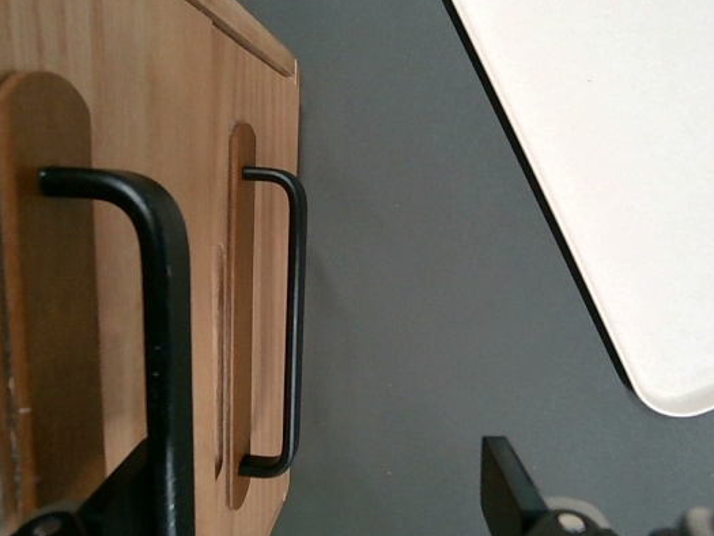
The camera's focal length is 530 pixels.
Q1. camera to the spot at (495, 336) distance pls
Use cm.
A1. about 39.4 centimeters

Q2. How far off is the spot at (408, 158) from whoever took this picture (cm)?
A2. about 37.9 centimeters

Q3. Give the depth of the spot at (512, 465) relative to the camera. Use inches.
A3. about 4.7 inches

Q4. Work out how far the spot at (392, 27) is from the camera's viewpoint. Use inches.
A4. about 14.3 inches

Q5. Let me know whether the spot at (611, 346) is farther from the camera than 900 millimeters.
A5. no

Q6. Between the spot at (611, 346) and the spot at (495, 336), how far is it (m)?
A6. about 0.083 meters

